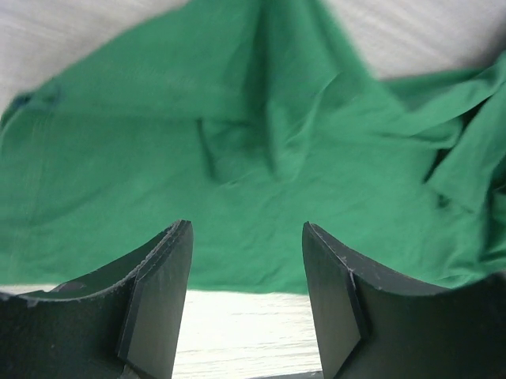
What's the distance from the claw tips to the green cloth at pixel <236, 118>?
Approx. 124 mm.
